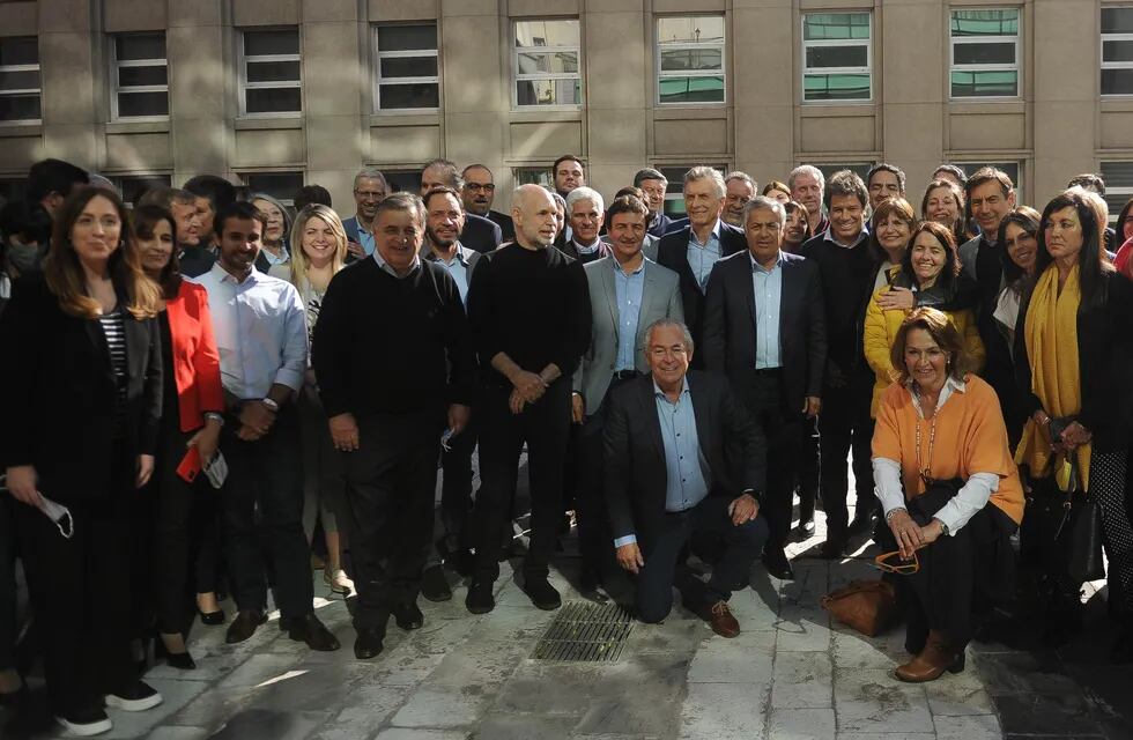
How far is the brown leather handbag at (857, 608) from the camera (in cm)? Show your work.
Edges: (824, 605), (898, 605)
Actual size ≈ 37.0 cm
Apparent size = 898 − 824 = 74 px
Focal length ≈ 1260 px
Distance = focal length × actual size ÷ apparent size = 1260 × 37.0 ÷ 74 = 630.0 cm
